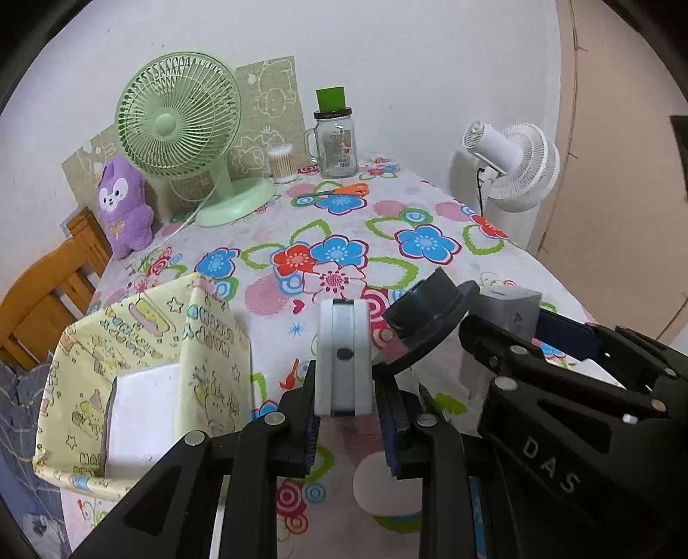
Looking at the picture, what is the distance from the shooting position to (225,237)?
391 mm

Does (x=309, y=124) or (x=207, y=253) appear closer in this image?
(x=207, y=253)

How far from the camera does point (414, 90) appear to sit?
0.51m

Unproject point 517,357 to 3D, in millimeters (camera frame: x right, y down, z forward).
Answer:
(61, 20, 79)

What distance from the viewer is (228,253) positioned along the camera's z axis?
1.171ft

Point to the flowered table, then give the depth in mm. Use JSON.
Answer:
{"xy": [430, 241], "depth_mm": 322}

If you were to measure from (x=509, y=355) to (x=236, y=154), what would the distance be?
62.0cm

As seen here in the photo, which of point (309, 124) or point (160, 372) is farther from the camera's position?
point (309, 124)

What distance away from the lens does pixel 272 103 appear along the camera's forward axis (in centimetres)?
44.3

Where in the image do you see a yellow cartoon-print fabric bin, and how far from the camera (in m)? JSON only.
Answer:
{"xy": [140, 365], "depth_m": 0.205}

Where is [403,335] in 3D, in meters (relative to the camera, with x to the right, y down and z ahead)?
(0.023, 0.014, 0.108)

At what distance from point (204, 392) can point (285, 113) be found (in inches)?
23.01

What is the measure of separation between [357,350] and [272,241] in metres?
0.31

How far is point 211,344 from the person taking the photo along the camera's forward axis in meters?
0.15

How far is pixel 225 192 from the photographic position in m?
0.44

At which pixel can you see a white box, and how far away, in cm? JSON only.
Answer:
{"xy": [142, 417], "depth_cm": 18.5}

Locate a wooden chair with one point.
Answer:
[47,288]

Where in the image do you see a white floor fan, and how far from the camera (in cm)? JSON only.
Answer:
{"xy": [516, 168], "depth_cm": 54.2}

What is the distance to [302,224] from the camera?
382mm

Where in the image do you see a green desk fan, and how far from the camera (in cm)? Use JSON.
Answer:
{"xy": [181, 129], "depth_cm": 25.6}

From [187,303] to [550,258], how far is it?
56.82 inches

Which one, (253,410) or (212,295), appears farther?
(253,410)

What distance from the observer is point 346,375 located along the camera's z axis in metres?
0.09
